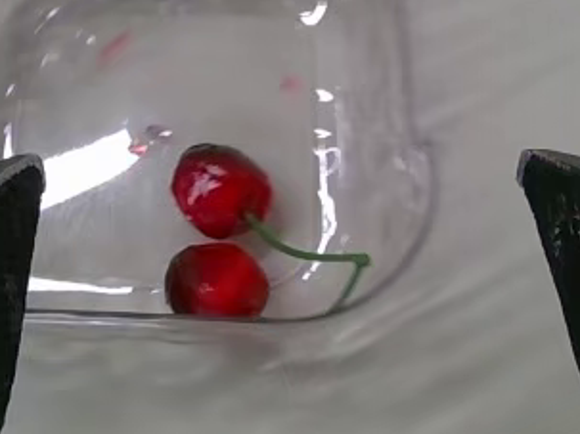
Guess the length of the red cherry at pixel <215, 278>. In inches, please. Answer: 1.1 in.
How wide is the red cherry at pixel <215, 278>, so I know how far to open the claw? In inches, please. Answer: 0.8 in.
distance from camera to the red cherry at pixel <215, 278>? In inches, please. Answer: 8.1 in.
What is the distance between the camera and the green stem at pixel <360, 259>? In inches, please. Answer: 9.3 in.
